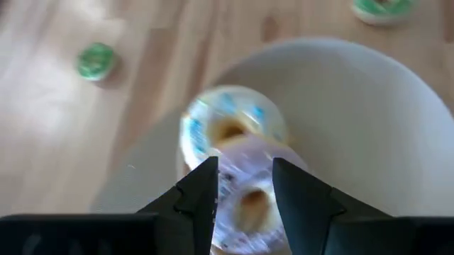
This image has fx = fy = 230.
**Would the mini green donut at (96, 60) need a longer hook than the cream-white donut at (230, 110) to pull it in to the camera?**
yes

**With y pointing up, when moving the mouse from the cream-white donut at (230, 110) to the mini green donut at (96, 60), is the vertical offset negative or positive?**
positive

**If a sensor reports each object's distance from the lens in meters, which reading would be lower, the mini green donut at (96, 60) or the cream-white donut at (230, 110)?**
the cream-white donut

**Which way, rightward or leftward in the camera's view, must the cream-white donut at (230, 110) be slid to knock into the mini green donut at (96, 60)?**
leftward

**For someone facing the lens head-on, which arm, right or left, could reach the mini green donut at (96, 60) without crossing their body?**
right

